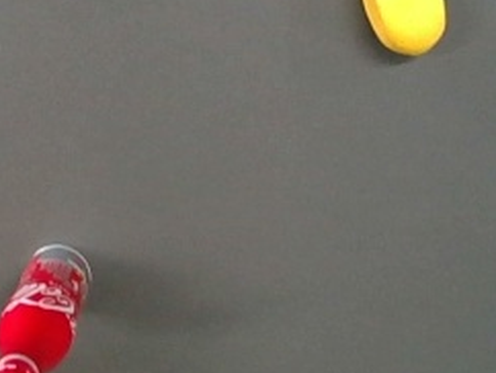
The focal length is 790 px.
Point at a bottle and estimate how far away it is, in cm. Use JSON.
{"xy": [37, 320], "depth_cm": 51.8}
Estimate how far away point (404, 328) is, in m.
0.639
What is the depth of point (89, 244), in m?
0.632
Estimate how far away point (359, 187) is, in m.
0.619
